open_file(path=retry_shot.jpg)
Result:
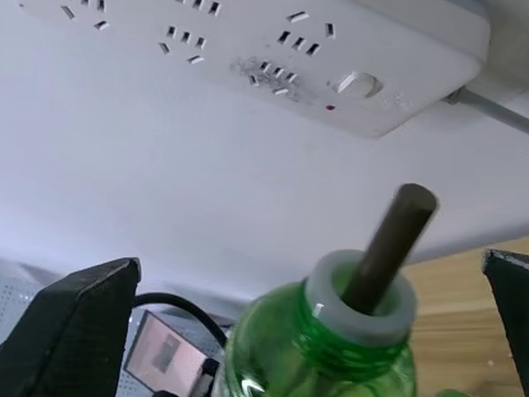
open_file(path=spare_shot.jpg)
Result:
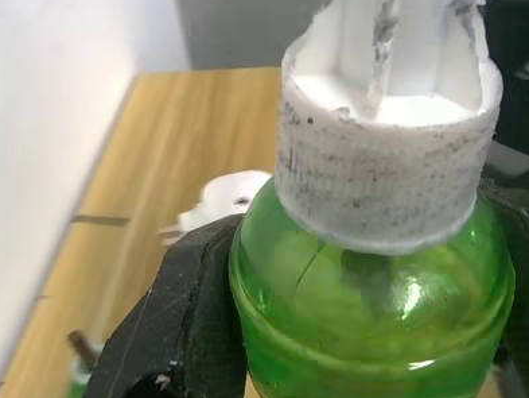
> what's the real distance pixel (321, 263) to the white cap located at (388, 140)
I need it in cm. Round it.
2 cm
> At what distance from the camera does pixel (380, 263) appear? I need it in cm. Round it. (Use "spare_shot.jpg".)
6 cm
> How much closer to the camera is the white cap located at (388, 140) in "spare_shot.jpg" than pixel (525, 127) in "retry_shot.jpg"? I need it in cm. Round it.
21 cm
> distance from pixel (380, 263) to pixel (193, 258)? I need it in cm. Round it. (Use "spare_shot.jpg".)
3 cm
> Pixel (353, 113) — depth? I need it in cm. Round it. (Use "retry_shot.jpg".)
24 cm
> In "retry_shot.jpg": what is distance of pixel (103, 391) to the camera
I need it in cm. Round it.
8 cm
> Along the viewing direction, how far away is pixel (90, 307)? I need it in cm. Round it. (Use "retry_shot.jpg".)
8 cm
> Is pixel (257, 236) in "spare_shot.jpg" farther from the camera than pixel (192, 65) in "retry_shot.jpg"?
no
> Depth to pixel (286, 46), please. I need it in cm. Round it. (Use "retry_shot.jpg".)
21 cm
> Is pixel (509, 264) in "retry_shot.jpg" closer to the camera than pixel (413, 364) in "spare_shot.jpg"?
no
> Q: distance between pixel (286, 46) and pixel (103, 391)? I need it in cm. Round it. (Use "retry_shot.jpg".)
16 cm
